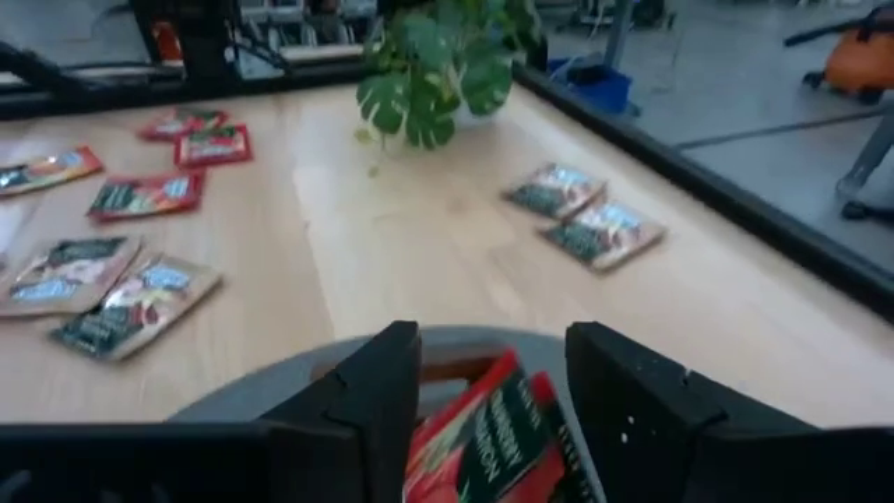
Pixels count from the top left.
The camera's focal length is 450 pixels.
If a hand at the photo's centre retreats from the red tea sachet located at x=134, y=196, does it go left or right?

right

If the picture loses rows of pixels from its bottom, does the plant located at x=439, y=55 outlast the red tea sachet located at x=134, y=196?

yes

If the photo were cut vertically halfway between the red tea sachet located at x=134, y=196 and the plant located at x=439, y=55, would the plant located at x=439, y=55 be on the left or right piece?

right

